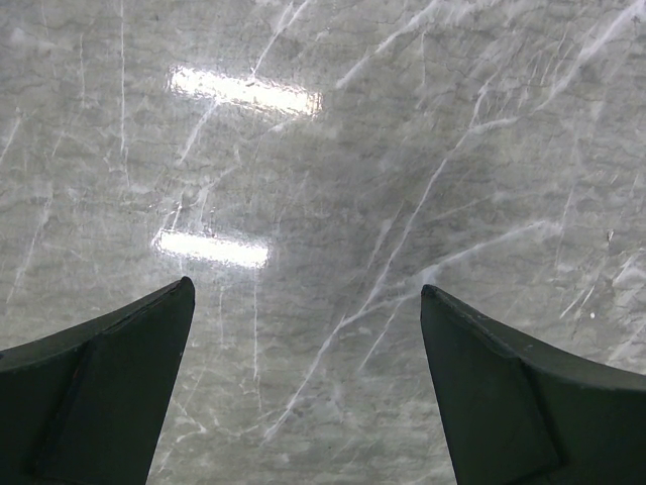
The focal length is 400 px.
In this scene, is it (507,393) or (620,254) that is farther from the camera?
(620,254)

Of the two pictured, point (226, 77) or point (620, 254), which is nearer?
point (226, 77)

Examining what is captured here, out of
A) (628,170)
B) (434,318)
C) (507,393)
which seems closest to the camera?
(507,393)

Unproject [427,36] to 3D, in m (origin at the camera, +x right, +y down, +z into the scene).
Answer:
(0.060, -0.118, 0.222)

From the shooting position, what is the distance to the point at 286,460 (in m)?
0.29

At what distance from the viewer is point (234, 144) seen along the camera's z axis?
23.4 cm

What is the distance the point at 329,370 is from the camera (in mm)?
275

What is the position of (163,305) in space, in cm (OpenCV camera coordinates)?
(-4.9, 1.9, 12.1)

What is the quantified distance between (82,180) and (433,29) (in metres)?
0.22

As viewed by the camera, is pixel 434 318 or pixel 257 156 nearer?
pixel 434 318

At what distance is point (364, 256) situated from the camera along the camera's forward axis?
254 mm

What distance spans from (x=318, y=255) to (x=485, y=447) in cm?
17.2

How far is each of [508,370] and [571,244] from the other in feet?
0.71

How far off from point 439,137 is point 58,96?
22.4cm

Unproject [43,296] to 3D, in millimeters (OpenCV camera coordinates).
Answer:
(-182, 34, 256)

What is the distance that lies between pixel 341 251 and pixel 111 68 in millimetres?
171

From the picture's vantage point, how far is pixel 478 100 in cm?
23.1

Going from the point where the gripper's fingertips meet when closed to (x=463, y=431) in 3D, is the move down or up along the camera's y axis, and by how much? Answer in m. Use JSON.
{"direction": "down", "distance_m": 0.032}

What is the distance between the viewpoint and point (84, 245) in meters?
0.25

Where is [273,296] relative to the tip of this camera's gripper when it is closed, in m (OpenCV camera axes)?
(-0.026, 0.016, 0.110)

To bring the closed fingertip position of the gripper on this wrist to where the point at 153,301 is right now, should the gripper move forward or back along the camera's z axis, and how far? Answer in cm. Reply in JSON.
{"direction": "back", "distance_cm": 3.1}

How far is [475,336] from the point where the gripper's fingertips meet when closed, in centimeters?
6.9

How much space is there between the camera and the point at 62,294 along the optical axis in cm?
25.5

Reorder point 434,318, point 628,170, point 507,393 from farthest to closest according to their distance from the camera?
1. point 628,170
2. point 434,318
3. point 507,393

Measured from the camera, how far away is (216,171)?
238 millimetres

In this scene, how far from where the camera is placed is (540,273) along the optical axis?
0.26 meters

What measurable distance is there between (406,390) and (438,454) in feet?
0.21
